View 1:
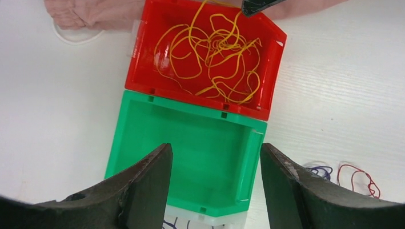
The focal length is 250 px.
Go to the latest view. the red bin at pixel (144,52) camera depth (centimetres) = 30.7
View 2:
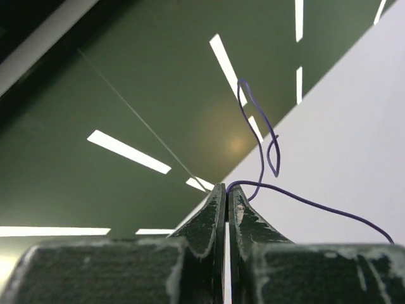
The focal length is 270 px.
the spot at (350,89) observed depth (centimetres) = 64.5
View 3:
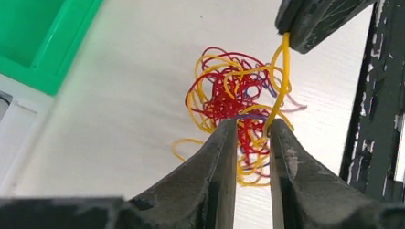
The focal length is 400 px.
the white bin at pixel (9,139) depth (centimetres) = 31.4
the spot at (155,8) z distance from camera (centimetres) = 38.2
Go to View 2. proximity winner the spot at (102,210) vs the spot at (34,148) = spot at (34,148)
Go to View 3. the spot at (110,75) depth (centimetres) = 36.7
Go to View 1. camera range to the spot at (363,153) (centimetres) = 33.3
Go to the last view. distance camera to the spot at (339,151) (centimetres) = 37.6
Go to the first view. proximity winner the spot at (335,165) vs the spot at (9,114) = spot at (335,165)
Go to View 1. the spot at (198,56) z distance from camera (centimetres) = 36.0
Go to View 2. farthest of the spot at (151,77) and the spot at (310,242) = spot at (151,77)
